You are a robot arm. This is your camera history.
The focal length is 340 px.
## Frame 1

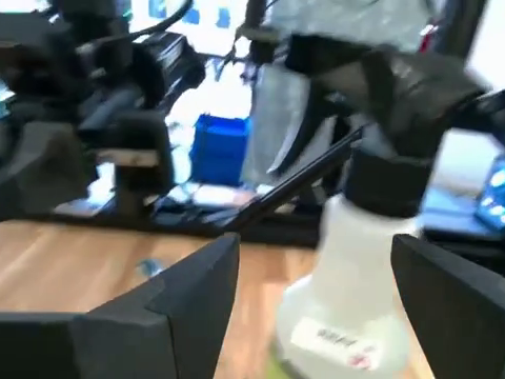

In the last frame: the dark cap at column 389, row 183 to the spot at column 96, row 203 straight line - 15.2 in.
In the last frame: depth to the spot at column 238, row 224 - 17.1 in.
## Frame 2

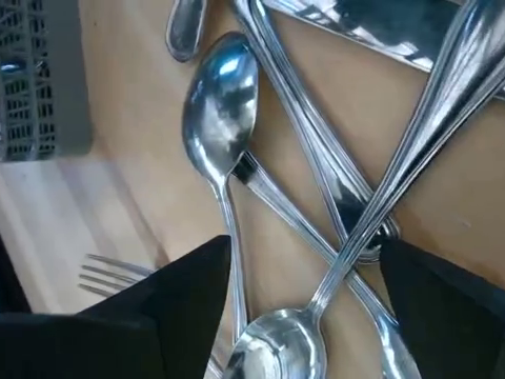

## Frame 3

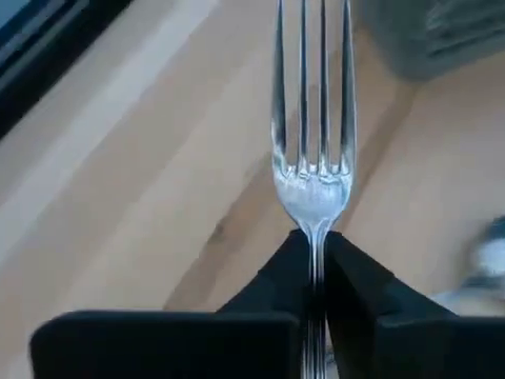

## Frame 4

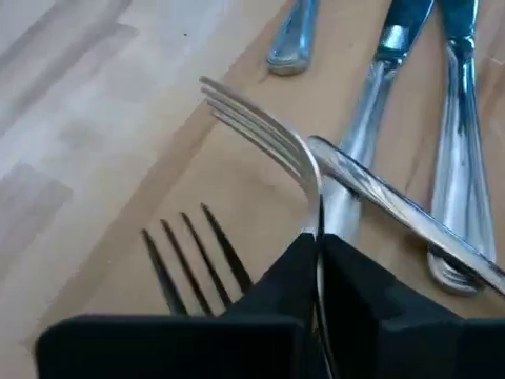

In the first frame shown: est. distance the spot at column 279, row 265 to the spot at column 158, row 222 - 6.2 in.
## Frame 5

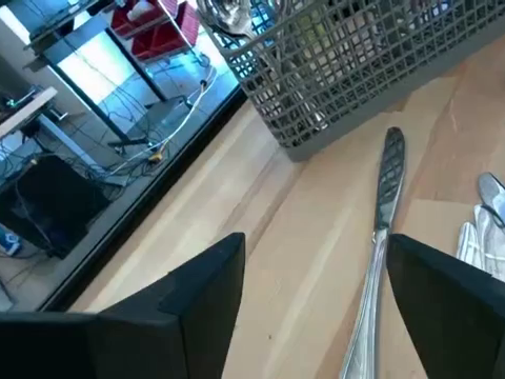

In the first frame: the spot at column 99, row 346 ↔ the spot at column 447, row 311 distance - 2.6 in.
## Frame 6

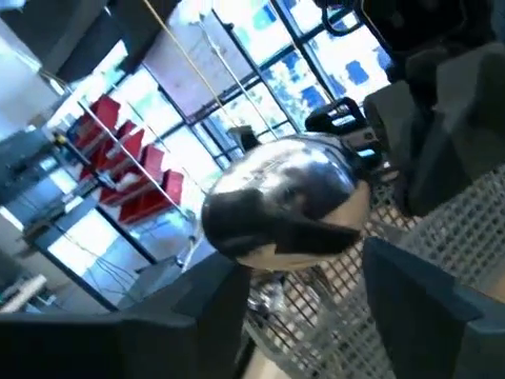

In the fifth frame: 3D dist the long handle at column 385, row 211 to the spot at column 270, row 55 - 6.6 in.
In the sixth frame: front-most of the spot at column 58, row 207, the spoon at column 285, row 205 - The spoon at column 285, row 205.
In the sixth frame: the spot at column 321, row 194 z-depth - 3.5 in.
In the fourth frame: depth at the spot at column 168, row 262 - 5.4 in.
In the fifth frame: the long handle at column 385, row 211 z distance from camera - 10.3 in.
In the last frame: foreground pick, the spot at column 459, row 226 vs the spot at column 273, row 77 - The spot at column 459, row 226.
